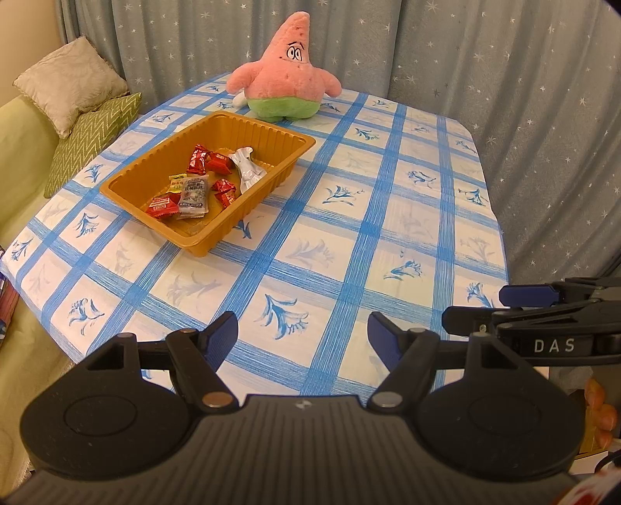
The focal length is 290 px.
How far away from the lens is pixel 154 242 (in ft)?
1.179

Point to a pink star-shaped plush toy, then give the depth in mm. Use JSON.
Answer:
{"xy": [285, 74], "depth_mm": 489}

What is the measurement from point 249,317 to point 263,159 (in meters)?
0.290

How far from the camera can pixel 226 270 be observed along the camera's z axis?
1.122ft

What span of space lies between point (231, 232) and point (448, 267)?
11.78 inches

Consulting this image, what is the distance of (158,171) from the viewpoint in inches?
16.20

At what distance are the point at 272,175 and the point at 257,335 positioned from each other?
7.84 inches

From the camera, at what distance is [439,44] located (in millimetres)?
611

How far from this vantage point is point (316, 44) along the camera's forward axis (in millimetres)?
768

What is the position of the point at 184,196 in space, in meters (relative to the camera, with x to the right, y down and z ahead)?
(-0.170, -0.072, 0.389)

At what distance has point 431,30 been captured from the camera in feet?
1.941

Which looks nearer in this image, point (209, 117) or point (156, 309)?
point (156, 309)

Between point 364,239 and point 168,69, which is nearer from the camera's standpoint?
point 364,239

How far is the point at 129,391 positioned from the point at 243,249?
31.0cm

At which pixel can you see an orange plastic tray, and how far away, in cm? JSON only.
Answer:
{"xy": [268, 134], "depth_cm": 45.6}

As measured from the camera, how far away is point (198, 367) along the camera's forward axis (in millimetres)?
70

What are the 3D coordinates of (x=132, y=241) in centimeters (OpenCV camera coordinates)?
(-24.0, -0.6, 35.9)

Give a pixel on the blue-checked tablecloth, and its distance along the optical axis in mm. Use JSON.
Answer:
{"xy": [349, 218], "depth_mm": 411}

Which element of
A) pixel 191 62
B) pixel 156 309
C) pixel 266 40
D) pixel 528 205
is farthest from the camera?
pixel 191 62

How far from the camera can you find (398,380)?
0.065 metres
